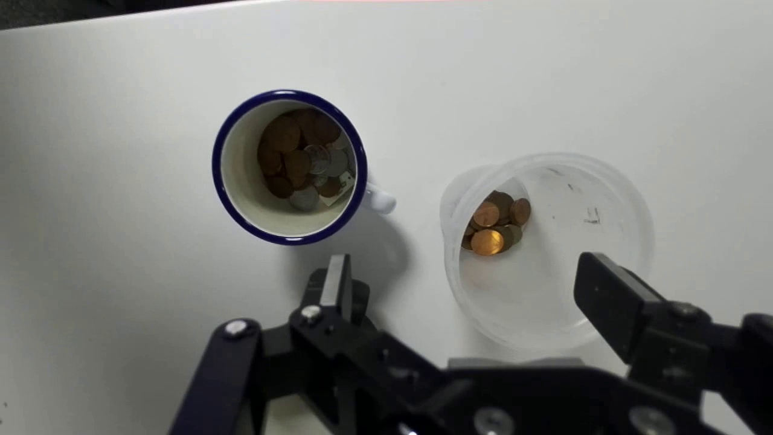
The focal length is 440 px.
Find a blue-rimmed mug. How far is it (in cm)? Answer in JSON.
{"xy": [264, 213], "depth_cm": 29.1}
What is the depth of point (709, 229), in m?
0.358
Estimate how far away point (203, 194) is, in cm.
33.5
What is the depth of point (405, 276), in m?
0.356
